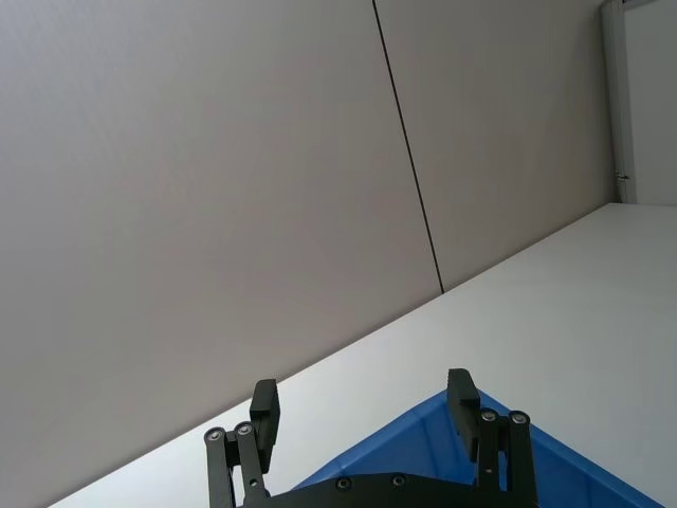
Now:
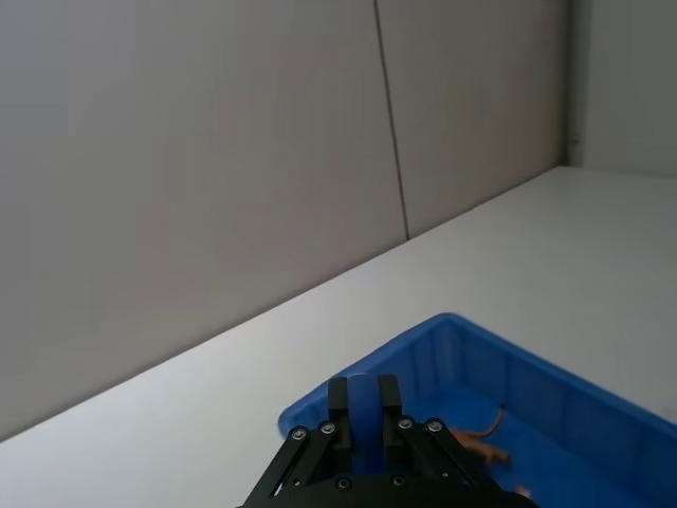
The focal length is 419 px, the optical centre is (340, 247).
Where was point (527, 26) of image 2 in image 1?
[555, 68]
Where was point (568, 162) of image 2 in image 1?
[620, 198]
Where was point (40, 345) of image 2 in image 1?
[81, 414]
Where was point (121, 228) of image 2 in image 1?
[152, 300]
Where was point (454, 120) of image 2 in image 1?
[483, 168]
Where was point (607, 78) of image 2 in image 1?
[652, 110]
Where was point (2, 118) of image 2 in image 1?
[50, 211]
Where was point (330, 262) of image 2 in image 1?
[360, 321]
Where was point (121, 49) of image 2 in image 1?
[149, 140]
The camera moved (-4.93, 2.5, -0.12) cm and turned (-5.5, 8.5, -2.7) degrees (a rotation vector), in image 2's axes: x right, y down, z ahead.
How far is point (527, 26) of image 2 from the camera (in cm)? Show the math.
Same point in image 1: (555, 68)
Lens distortion: small
Without the rotation = (555, 68) rotated by (5.5, -8.5, 2.7) degrees = (498, 41)
Shift in x = 498 - 527 = -29 px
Pixels from centre = 498 - 340 = 158 px
Depth = (focal length * move right - pixels from centre * move ahead) / shift = (419 * (-4.93) - 158 * (-0.12)) / (-29) = (-2065.67 - (-18.96)) / (-29) = -2046.71 / (-29) = 70.6 cm
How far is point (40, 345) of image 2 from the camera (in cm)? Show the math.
Same point in image 1: (81, 414)
Lens distortion: small
Without the rotation = (81, 414) rotated by (5.5, -8.5, 2.7) degrees = (-11, 370)
Shift in x = -11 - 40 = -51 px
Pixels from centre = -11 - 340 = -351 px
Depth = (focal length * move right - pixels from centre * move ahead) / shift = (419 * (-4.93) - (-351) * (-0.12)) / (-51) = (-2065.67 - 42.12) / (-51) = -2107.79 / (-51) = 41.3 cm
